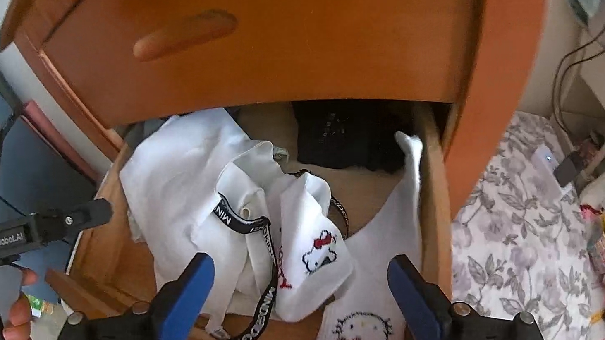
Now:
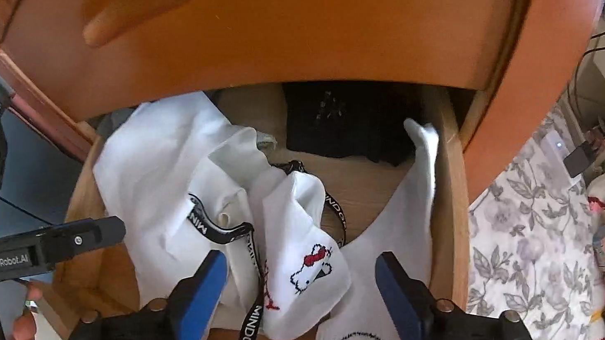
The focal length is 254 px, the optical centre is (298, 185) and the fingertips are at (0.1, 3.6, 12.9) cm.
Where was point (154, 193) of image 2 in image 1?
[182, 191]
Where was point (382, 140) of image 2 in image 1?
[381, 152]
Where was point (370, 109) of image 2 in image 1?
[368, 127]
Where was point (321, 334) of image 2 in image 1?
[327, 314]
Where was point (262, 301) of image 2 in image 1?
[276, 283]
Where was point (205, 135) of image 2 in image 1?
[229, 145]
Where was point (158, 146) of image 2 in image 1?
[186, 153]
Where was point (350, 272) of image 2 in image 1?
[352, 259]
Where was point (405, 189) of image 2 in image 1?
[399, 193]
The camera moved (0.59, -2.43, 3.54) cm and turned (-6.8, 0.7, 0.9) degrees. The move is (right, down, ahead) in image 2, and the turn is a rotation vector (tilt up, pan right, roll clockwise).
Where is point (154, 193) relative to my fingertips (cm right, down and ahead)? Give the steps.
In image 1: (182, 191)
Lens distortion: large, but it has little effect on this depth
Without the rotation = (182, 191) rotated by (6.8, -0.7, -0.9) degrees = (178, 163)
Shift in y = 163 − 193 = -30 px
Pixels from centre = 163 − 185 = -22 px
Depth = (focal length × move down − pixels from centre × move ahead) ÷ shift = (254 × (-2.43) − (-22) × 3.54) ÷ (-30) = (-617.22 − (-77.88)) ÷ (-30) = -539.34 ÷ (-30) = 18.0 cm
Right of the camera ≈ -11.6 cm
Down from the camera ≈ 0.6 cm
From the fingertips = (right, down, depth) − fingertips = (-11.6, 0.6, 18.0) − (0.1, 3.6, 12.9) = (-11.7, -3.0, 5.1) cm
Between the fingers? no
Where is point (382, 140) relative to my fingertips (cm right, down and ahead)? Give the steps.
In image 1: (381, 152)
Lens distortion: small
Without the rotation = (381, 152) rotated by (6.8, -0.7, -0.9) degrees = (379, 120)
Shift in y = 120 − 140 = -20 px
Pixels from centre = 120 − 185 = -65 px
Depth = (focal length × move down − pixels from centre × move ahead) ÷ shift = (254 × (-2.43) − (-65) × 3.54) ÷ (-20) = (-617.22 − (-230.1)) ÷ (-20) = -387.12 ÷ (-20) = 19.4 cm
Right of the camera ≈ 6.8 cm
Down from the camera ≈ -3.6 cm
From the fingertips = (right, down, depth) − fingertips = (6.8, -3.6, 19.4) − (0.1, 3.6, 12.9) = (6.7, -7.2, 6.5) cm
Between the fingers? no
